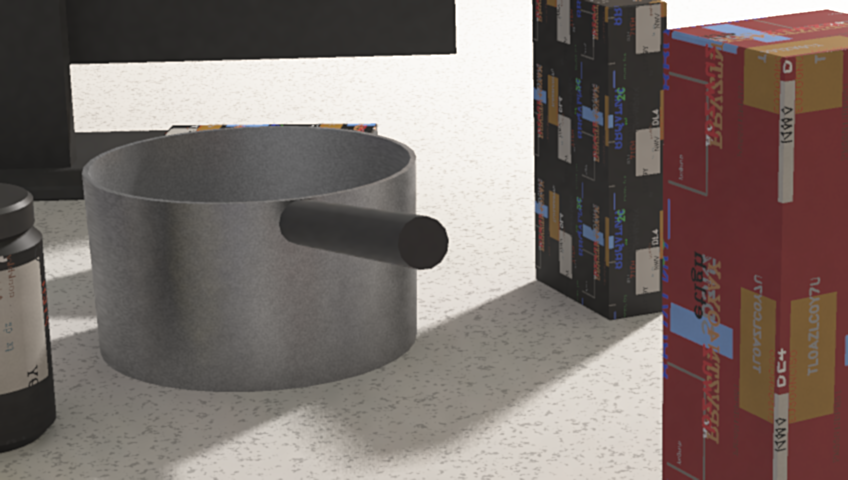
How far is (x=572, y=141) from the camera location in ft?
3.65

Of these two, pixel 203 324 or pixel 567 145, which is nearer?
pixel 203 324

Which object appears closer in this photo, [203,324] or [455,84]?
[203,324]

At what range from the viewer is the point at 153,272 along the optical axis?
1.00 m

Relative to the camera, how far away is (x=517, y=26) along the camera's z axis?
1.99 meters

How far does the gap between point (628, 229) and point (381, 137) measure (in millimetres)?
140

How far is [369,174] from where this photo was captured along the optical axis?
3.683 ft

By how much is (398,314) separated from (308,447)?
130mm

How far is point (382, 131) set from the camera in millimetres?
1561

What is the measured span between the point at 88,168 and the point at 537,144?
252 mm

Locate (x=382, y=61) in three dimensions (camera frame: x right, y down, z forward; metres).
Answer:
(-0.037, -0.157, 1.835)

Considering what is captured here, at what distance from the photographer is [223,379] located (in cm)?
100.8

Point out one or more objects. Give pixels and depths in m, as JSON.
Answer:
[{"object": "pot", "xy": [256, 259], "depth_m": 0.990}]

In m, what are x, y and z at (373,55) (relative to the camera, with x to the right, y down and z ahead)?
(-0.035, -0.127, 1.437)

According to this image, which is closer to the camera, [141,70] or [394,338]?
[394,338]

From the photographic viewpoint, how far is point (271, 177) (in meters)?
1.15

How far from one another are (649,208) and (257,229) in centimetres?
22.6

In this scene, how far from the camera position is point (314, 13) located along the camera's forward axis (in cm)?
143.0
